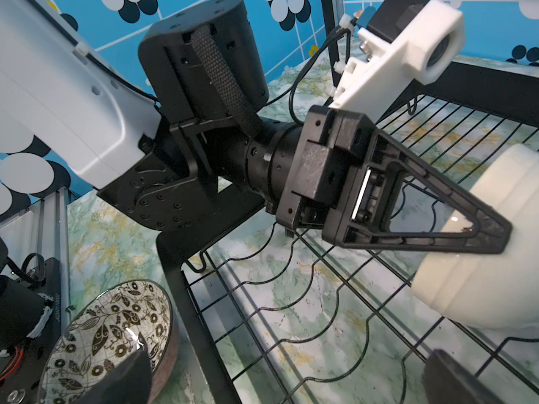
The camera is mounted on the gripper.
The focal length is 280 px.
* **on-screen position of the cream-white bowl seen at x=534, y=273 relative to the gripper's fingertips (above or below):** above
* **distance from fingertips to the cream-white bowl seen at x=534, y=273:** 13.4 centimetres
